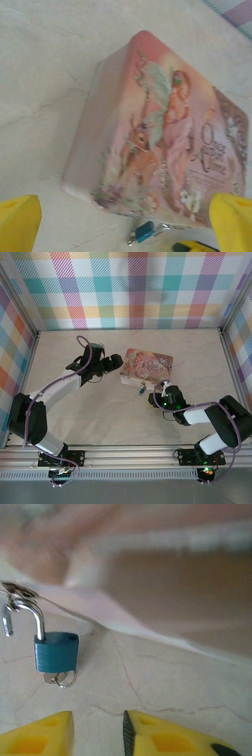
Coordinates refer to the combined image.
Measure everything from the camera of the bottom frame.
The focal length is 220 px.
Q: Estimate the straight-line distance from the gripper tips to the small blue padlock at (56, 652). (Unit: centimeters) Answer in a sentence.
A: Right now, the small blue padlock at (56, 652) is 4.6 cm from the gripper tips.
